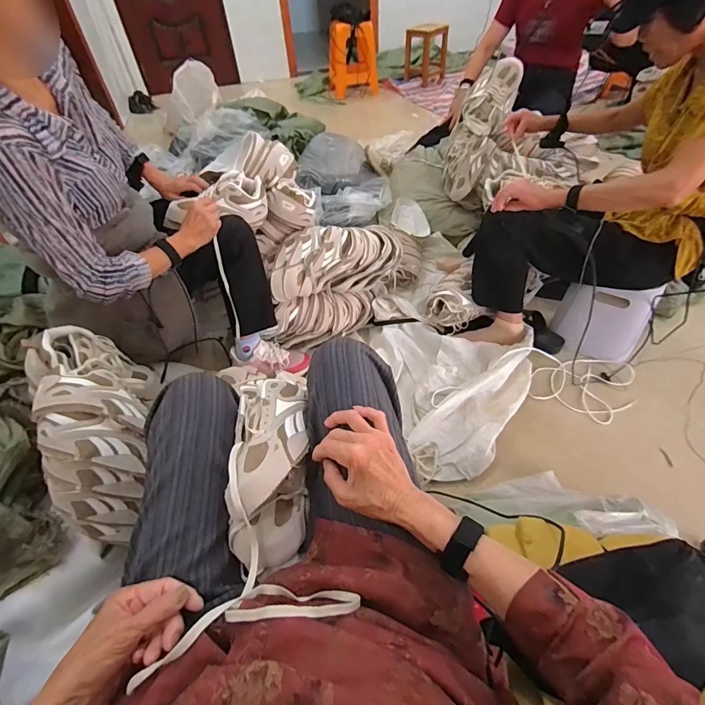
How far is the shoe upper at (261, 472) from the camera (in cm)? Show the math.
Endpoints: (269, 377), (264, 571)
Actual size ≈ 25.2 cm
Size in pixels = √((269 − 264)² + (571 − 377)²) = 194 px
Focal length ≈ 380 px
Distance = focal length × actual size / size in pixels = 380 × 25.2 / 194 = 49.4 cm
